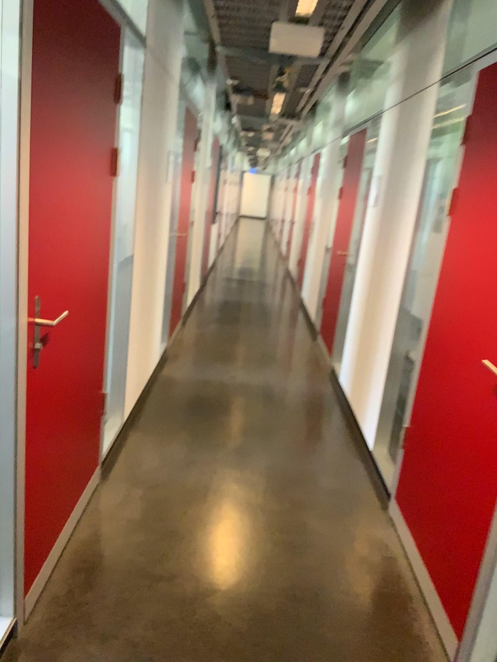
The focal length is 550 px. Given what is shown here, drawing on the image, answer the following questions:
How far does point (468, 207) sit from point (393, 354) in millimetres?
1174

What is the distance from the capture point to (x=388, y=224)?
11.8ft

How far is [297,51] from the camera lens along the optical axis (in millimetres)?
3133

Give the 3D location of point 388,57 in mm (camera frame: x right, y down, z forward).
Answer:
(1021, -1938, 4023)

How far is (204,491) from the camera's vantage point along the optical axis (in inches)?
111

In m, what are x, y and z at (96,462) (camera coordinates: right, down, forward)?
(-0.70, 0.64, 2.56)

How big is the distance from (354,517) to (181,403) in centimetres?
153

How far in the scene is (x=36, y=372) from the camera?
1.73 metres

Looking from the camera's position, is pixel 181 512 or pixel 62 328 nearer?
pixel 62 328

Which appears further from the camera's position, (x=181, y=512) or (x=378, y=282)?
(x=378, y=282)

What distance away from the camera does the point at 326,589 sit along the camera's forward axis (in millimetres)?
2209

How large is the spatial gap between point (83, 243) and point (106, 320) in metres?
0.62

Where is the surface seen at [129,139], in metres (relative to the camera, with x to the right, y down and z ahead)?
(-0.55, -0.86, 2.59)

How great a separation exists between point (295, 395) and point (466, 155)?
2388 millimetres

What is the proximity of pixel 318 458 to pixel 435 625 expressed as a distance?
1.32 m

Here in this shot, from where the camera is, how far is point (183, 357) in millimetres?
4844

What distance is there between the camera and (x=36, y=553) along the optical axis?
1.95 metres

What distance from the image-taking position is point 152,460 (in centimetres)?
305

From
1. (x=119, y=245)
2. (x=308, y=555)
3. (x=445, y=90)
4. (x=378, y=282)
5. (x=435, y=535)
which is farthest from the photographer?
(x=378, y=282)

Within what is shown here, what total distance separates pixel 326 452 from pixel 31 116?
2556 millimetres

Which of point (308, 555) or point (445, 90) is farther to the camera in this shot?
point (445, 90)

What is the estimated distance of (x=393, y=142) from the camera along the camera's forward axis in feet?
12.3

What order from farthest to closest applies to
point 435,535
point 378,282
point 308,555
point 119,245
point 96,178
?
point 378,282, point 119,245, point 308,555, point 435,535, point 96,178
